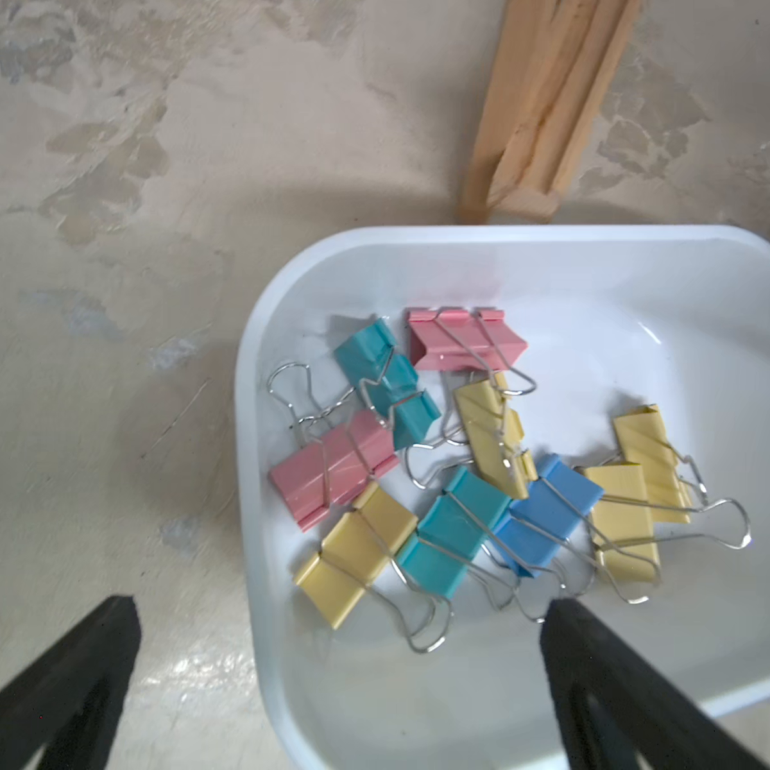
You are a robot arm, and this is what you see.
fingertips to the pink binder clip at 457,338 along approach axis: 0.114 m.
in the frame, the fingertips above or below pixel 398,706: Above.
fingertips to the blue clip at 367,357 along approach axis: 0.103 m.
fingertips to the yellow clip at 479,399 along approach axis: 0.104 m.
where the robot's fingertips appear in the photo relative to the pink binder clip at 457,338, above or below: Below.
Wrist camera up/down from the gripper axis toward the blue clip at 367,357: Up.
